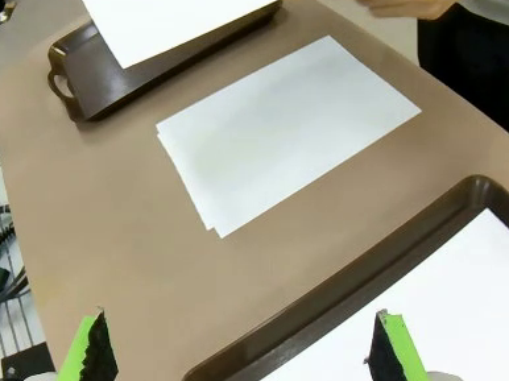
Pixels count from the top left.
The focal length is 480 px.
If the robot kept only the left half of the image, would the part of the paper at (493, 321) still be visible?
no
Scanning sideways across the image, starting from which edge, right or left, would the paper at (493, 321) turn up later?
left
